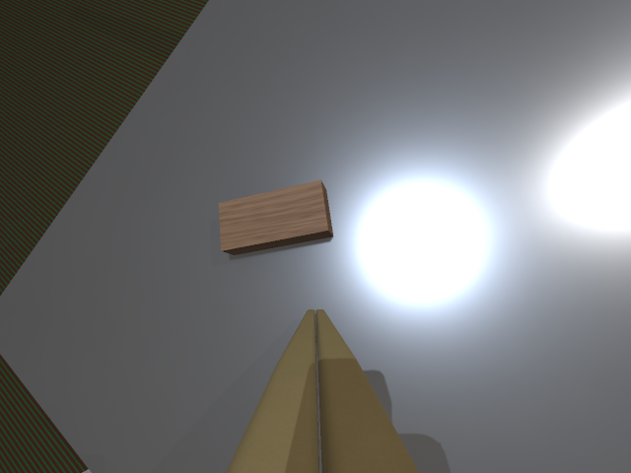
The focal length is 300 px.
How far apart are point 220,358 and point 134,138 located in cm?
19.3

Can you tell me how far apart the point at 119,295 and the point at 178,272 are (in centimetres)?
5.1

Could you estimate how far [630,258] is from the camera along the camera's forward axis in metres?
0.151

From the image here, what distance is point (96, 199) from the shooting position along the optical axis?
0.807 feet

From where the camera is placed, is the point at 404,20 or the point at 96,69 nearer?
the point at 404,20

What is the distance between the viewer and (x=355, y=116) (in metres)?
0.206

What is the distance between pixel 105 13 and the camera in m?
1.726

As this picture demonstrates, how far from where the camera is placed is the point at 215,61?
24.9cm

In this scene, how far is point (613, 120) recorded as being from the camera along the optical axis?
167 millimetres

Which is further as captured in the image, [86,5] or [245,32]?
[86,5]

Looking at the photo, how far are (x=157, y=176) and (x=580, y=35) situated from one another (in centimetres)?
29.9

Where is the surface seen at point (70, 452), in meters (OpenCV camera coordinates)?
(-0.948, 0.838, 1.162)

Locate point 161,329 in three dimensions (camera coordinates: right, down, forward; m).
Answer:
(-0.106, 0.064, 0.205)

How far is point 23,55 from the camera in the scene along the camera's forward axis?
5.989 ft

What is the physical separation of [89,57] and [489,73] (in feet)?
7.235

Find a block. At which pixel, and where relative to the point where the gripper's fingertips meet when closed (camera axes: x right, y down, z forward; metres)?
(275,219), offset (-0.025, -0.060, 0.009)

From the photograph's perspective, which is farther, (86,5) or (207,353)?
(86,5)

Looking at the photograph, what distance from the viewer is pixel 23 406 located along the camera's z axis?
1.261 meters
